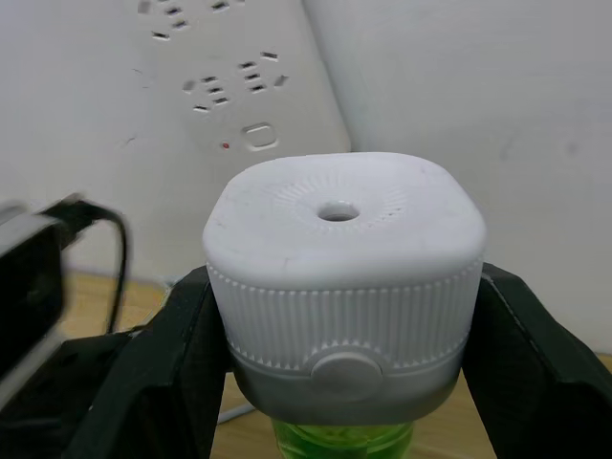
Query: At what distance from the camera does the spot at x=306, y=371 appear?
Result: 6.8 cm
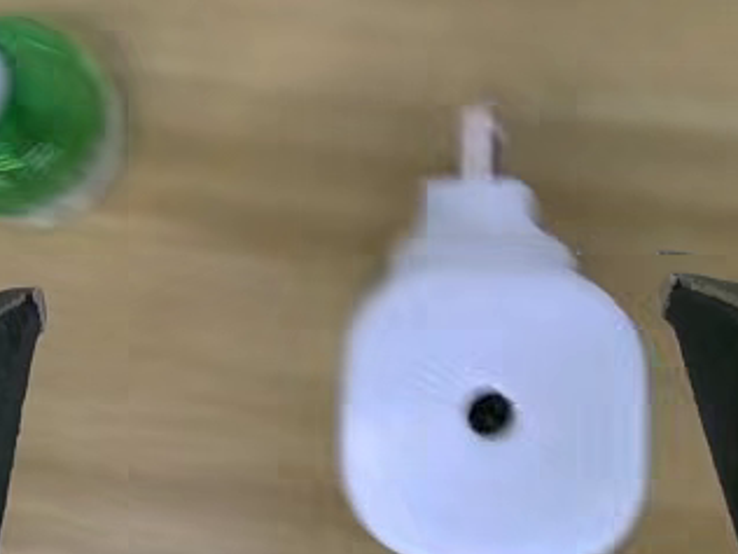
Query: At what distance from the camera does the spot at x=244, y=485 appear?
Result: 20.9 cm
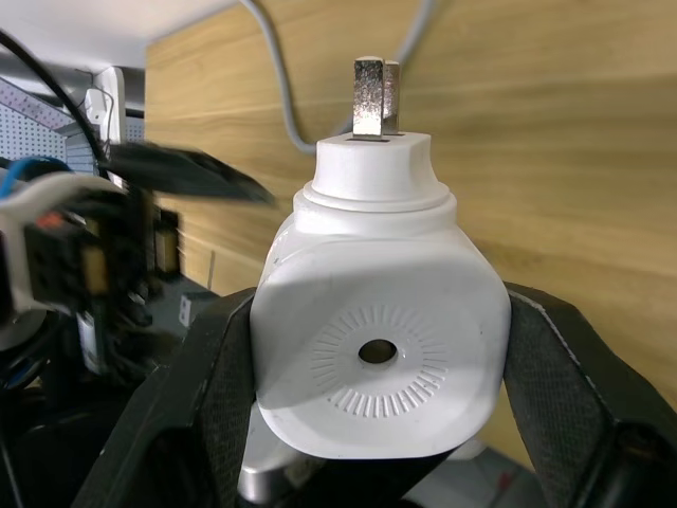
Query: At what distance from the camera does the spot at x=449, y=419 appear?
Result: 9.2 cm
